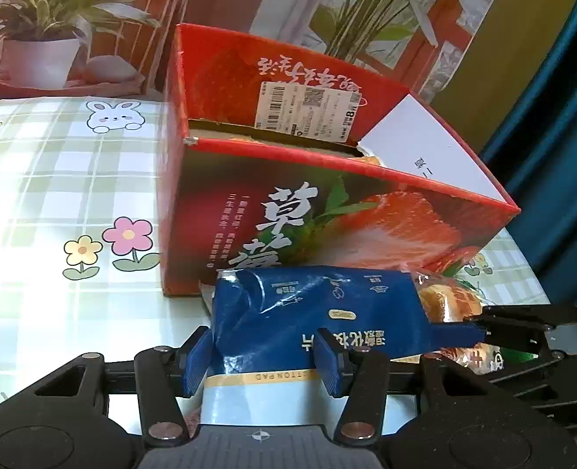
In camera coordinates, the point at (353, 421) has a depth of 6 centimeters.
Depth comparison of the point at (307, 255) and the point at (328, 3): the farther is the point at (328, 3).
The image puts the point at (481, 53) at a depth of 50 centimeters.
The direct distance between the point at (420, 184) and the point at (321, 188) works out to 7 centimeters.
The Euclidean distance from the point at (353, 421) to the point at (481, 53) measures 71 centimeters.
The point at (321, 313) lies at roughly 16 centimeters from the camera.
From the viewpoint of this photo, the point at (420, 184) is 18 centimeters away.
